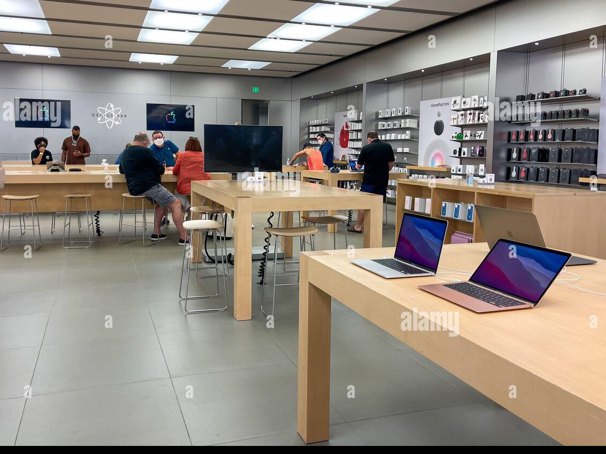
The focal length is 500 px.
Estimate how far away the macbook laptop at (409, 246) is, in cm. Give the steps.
Opposite edges: (352, 260), (439, 260)
Physical size ≈ 34.9 cm
Size in the image = 439 − 352 = 87 px
Distance = focal length × physical size / size in the image = 500 × 34.9 / 87 = 200.6 cm
